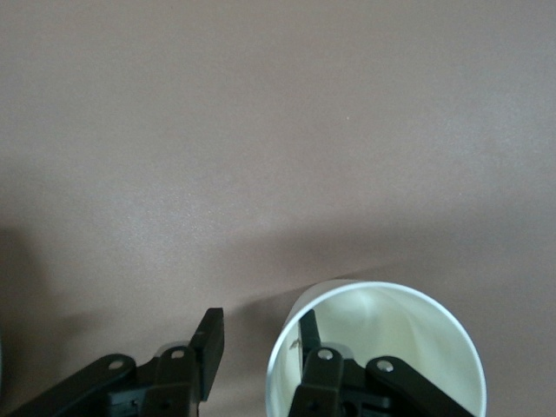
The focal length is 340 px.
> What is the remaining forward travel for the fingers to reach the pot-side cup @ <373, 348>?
around 28 mm
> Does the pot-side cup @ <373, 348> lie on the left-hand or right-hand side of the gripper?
right
